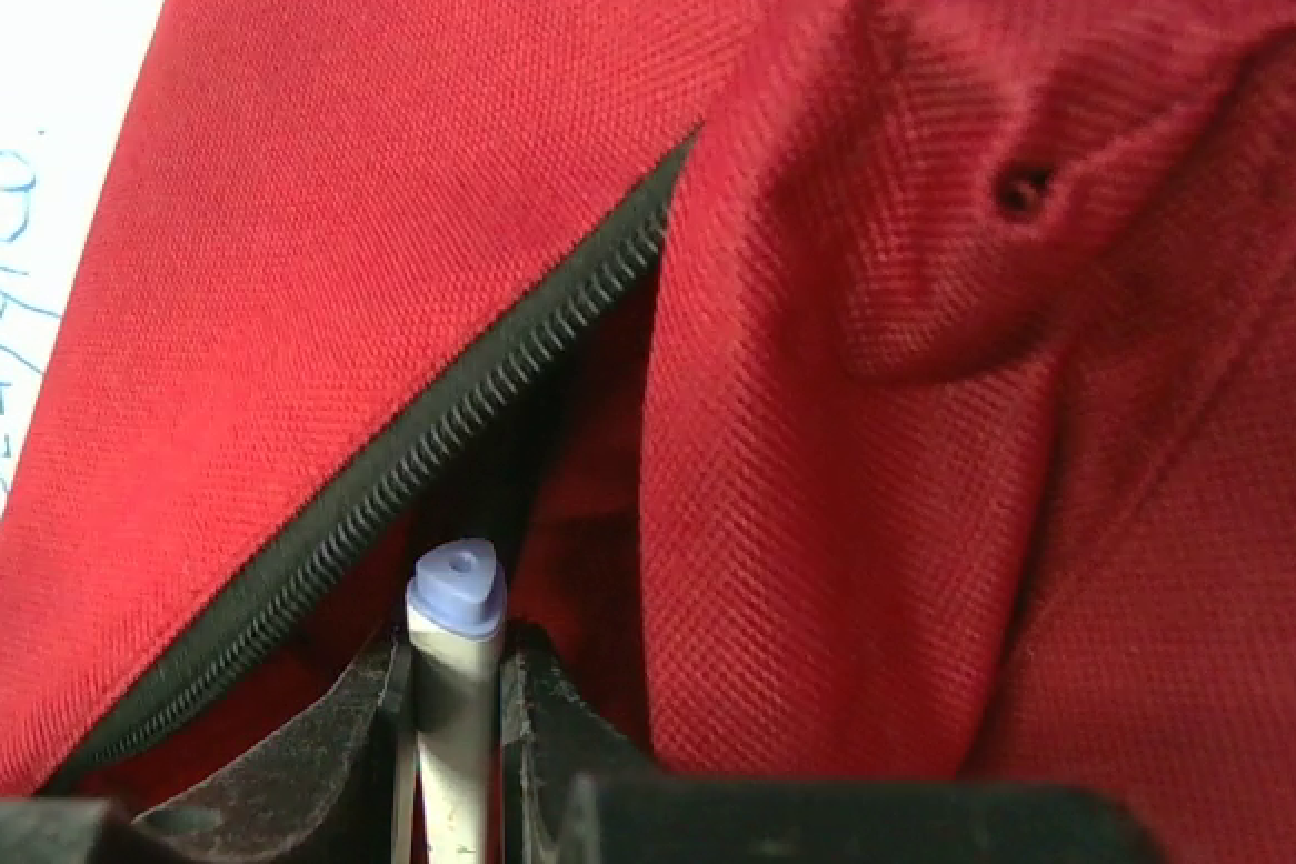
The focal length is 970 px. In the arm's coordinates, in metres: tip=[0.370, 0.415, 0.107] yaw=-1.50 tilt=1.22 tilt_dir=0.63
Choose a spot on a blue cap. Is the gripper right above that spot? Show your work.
Blue cap: pixel (454, 589)
Spot straight below the gripper: (462, 645)
Gap right in the picture ≈ 0.021 m
Gap up in the picture ≈ 0.010 m
Picture right, in the arm's axes = (cos(yaw), sin(yaw)) = (cos(-1.50), sin(-1.50)) = (0.071, -0.997)
Picture up, in the arm's axes = (-sin(yaw), cos(yaw)) = (0.997, 0.071)
Move = gap right × picture right + gap up × picture up = 0.021 × (0.071, -0.997) + 0.010 × (0.997, 0.071) = (0.011, -0.020) m
Target = tip + move = (0.370, 0.415) + (0.011, -0.020) = (0.381, 0.395) m
Length of the move = √(0.011² + (-0.020)²) = 0.023 m
Lined up (within 0.02 m)? 0.023 ≥ 0.02, so no
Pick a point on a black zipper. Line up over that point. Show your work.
Black zipper: pixel (305, 560)
Spot straight below the gripper: (462, 645)
Gap right in the picture ≈ 0.029 m (measured parallel to the ground, though from here the point appears left of the landing spot)
Gap up in the picture ≈ 0.013 m
Picture right, in the arm's axes = (cos(yaw), sin(yaw)) = (cos(-1.50), sin(-1.50)) = (0.071, -0.997)
Picture up, in the arm's axes = (-sin(yaw), cos(yaw)) = (0.997, 0.071)
Move = gap right × picture right + gap up × picture up = 0.029 × (0.071, -0.997) + 0.013 × (0.997, 0.071) = (0.015, -0.028) m
Target = tip + move = (0.370, 0.415) + (0.015, -0.028) = (0.385, 0.387) m
Length of the move = √(0.015² + (-0.028)²) = 0.032 m
Lined up before moving (within 0.02 m)? 0.032 ≥ 0.02, so no
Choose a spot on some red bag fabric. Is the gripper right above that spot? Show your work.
Red bag fabric: pixel (992, 516)
Spot straight below the gripper: (462, 645)
Gap right in the picture ≈ 0.079 m
Gap up in the picture ≈ 0.016 m
Picture right, in the arm's axes = (cos(yaw), sin(yaw)) = (cos(-1.50), sin(-1.50)) = (0.071, -0.997)
Picture up, in the arm's axes = (-sin(yaw), cos(yaw)) = (0.997, 0.071)
Move = gap right × picture right + gap up × picture up = 0.079 × (0.071, -0.997) + 0.016 × (0.997, 0.071) = (0.022, -0.078) m
Target = tip + move = (0.370, 0.415) + (0.022, -0.078) = (0.392, 0.337) m
Length of the move = √(0.022² + (-0.078)²) = 0.081 m
Lined up (within 0.02 m)? 0.081 ≥ 0.02, so no
